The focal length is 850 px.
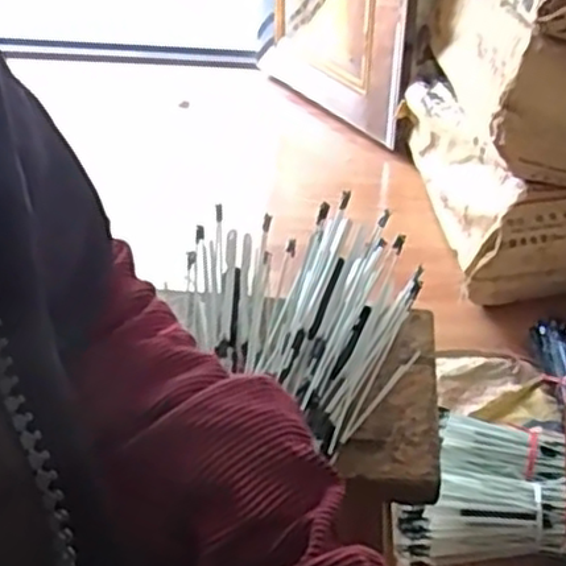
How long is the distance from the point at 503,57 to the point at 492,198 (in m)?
0.28

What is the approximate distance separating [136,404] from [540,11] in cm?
129.4

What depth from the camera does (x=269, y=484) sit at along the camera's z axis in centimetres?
27.3

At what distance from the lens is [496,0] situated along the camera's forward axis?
1.69 meters

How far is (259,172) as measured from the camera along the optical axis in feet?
7.47

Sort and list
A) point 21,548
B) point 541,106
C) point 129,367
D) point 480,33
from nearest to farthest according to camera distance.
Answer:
point 21,548, point 129,367, point 541,106, point 480,33

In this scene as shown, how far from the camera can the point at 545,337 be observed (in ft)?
4.99

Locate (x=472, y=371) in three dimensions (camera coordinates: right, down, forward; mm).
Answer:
(349, 161, 1532)

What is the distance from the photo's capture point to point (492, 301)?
1.64 metres

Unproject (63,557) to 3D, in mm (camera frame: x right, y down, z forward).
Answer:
(-42, 53, 174)

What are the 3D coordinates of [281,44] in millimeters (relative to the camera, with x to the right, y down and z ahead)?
(1, -729, 2580)

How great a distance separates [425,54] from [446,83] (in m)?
0.26

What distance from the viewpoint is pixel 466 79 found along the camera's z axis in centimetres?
183.9

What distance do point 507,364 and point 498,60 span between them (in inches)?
23.14

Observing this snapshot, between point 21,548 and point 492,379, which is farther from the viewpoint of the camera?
point 492,379

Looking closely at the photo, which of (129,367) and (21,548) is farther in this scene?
(129,367)

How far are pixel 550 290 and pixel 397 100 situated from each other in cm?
76.5

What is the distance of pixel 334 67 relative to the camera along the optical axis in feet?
7.93

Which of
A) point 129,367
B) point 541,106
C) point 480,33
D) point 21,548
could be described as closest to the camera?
point 21,548

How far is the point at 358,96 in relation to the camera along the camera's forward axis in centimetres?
234.6

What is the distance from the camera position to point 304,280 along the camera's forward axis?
2.606 feet

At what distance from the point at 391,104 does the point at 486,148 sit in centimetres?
53.0

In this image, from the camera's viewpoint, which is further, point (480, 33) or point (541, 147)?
point (480, 33)
